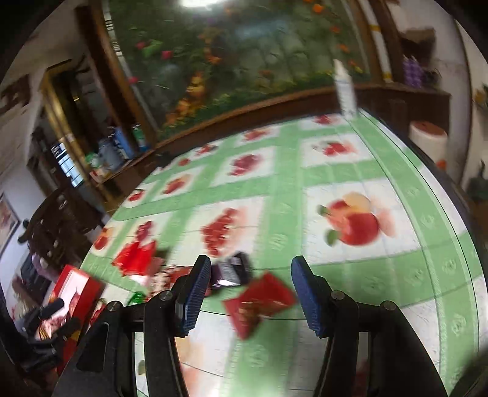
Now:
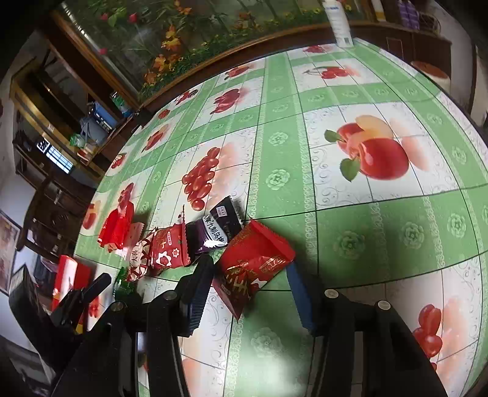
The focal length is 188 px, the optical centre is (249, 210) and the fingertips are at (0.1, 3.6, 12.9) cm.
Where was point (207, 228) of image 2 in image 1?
[221, 271]
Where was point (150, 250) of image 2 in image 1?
[169, 281]
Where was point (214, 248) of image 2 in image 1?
[228, 287]
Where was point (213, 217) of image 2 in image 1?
[228, 264]
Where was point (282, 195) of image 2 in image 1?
[280, 253]
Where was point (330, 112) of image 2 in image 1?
[325, 188]
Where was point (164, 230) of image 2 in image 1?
[183, 268]
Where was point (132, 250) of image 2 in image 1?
[150, 279]
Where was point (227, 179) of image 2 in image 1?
[239, 237]
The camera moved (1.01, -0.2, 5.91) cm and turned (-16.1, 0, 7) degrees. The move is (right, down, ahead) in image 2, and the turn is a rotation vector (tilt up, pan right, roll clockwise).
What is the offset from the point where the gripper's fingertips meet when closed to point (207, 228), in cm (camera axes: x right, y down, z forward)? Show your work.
Same point in image 1: (221, 271)
Lens distortion: small
Without the rotation = (221, 271) rotated by (16.1, 0, -7) degrees = (227, 219)
Parallax in x = 227 − 207 = 20 px
Pixels from centre = 227 − 249 = -22 px
Depth = (focal length × move right − pixels from centre × move ahead) ÷ parallax = (188 × 1.01 − (-22) × 5.91) ÷ 20 = (189.88 − (-130.02)) ÷ 20 = 319.9 ÷ 20 = 16.0 cm
Right of the camera = (x − centre x) × depth ÷ focal length = (207 − 249) × 16.0 ÷ 188 = -3.6 cm
Down from the camera = (y − centre y) × depth ÷ focal length = (228 − 210) × 16.0 ÷ 188 = 1.5 cm
Offset = (right, down, depth) − fingertips = (-3.6, 1.5, 16.0) − (0.1, 3.6, 12.9) = (-3.7, -2.1, 3.1) cm
Would the fingertips close on that exact spot? no
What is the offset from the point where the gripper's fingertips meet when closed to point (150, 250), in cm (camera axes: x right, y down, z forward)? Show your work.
Same point in image 1: (169, 281)
Lens distortion: too large to triangulate
Estimated depth ≈ 17.6 cm
Right of the camera ≈ -10.5 cm
Down from the camera ≈ 4.3 cm
Offset = (right, down, depth) − fingertips = (-10.5, 4.3, 17.6) − (0.1, 3.6, 12.9) = (-10.6, 0.7, 4.7) cm
Would the fingertips close on that exact spot? no
